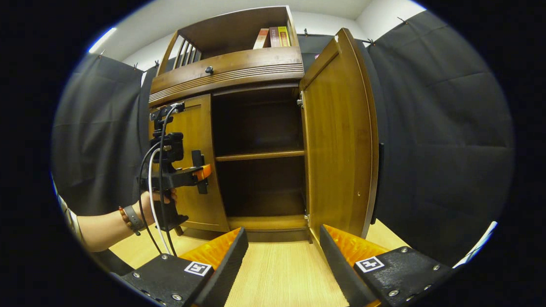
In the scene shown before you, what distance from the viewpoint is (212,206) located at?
0.46 m

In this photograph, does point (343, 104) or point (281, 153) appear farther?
point (281, 153)

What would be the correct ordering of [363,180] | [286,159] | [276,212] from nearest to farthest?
[363,180] < [276,212] < [286,159]

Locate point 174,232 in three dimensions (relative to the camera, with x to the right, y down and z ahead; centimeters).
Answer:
(-46.3, 41.3, 53.7)

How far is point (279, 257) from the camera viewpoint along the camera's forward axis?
0.42m

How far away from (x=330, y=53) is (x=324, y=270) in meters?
0.59

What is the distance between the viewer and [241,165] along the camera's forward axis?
83.3 centimetres

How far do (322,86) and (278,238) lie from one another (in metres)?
0.60

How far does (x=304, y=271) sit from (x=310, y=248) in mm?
121

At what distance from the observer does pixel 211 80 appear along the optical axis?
41.2 centimetres

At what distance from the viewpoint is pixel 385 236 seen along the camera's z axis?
0.40m

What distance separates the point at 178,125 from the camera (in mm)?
439

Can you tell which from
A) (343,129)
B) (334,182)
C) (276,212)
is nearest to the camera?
(343,129)

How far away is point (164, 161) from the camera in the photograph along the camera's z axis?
0.26m

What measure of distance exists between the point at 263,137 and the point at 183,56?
0.72 m

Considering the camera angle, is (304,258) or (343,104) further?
(304,258)

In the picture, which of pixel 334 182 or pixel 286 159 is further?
pixel 286 159

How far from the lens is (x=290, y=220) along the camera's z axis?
0.51 metres

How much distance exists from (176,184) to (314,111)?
1.062 feet

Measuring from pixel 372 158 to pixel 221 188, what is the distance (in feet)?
1.46

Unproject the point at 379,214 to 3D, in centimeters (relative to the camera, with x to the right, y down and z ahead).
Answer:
(82.0, 52.9, 91.9)

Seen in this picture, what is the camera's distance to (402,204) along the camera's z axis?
81.7cm

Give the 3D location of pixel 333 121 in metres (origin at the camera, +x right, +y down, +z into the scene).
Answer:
(0.093, -0.057, 0.227)
